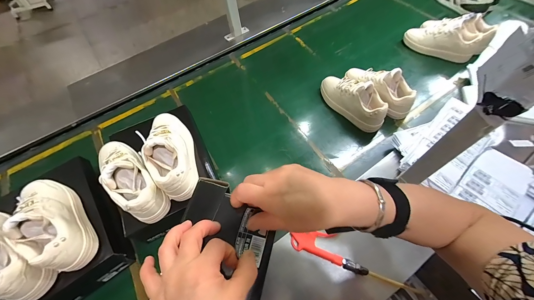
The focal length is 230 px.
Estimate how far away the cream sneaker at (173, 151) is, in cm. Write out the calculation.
Edges: (164, 112), (177, 201)
Real size across the line of sight ≈ 21.8 cm
Apparent size = √((177 − 164)² + (201 − 112)²) = 90 px
Depth = focal length × real size ÷ apparent size = 230 × 21.8 ÷ 90 = 55.7 cm
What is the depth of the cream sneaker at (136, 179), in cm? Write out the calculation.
Edges: (103, 145), (158, 221)
Real size across the line of sight ≈ 21.7 cm
Apparent size = √((158 − 103)² + (221 − 145)²) = 94 px
Depth = focal length × real size ÷ apparent size = 230 × 21.7 ÷ 94 = 53.1 cm
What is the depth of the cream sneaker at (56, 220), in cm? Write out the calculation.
Edges: (3, 232), (96, 233)
Real size across the line of sight ≈ 20.0 cm
Apparent size = √((96 − 3)² + (233 − 232)²) = 93 px
Depth = focal length × real size ÷ apparent size = 230 × 20.0 ÷ 93 = 49.5 cm
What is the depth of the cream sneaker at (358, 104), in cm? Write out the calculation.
Edges: (325, 78), (384, 120)
Real size across the line of sight ≈ 24.3 cm
Apparent size = √((384 − 325)² + (120 − 78)²) = 72 px
Depth = focal length × real size ÷ apparent size = 230 × 24.3 ÷ 72 = 77.6 cm
